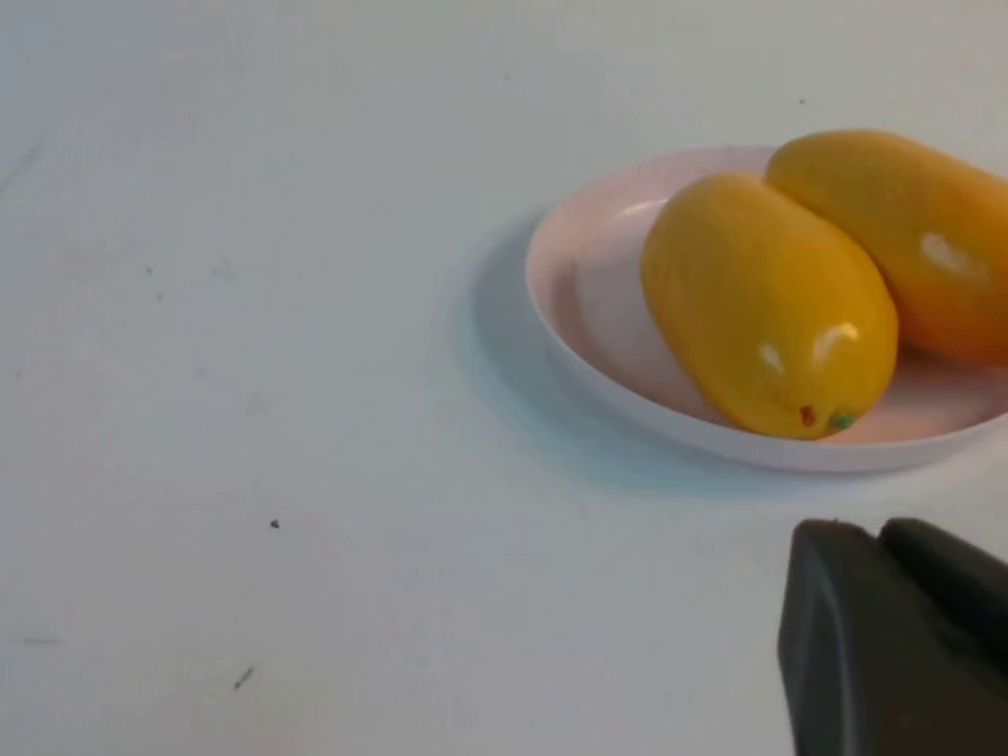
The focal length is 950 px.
Q1. Is the breadth of the fruit located at (772, 307) smaller than 3 inches? Reply YES or NO.
A1. YES

